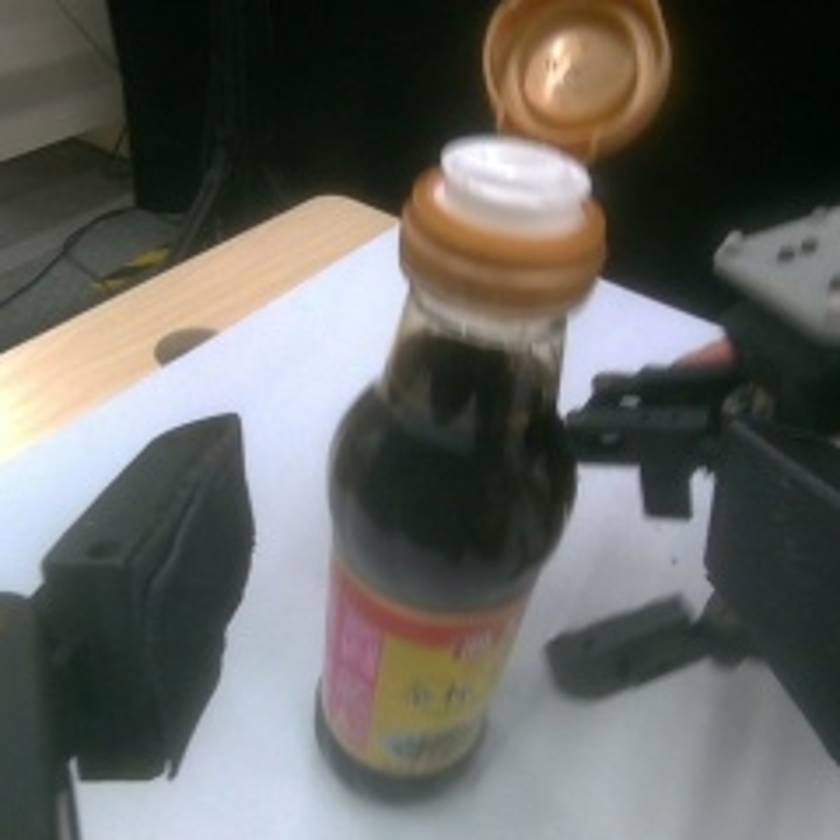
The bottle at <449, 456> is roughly 5.8 centimeters across.
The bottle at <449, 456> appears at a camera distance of 17.2 centimeters.
